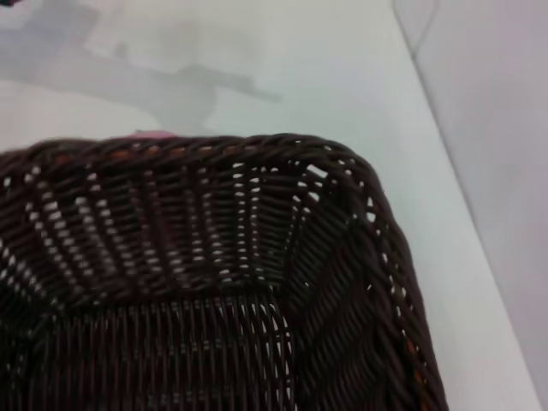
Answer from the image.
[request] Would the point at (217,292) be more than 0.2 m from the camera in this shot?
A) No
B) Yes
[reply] B) Yes
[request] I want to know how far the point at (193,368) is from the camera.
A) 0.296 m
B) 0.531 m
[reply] A) 0.296 m
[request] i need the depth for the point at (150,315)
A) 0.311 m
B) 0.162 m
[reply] A) 0.311 m
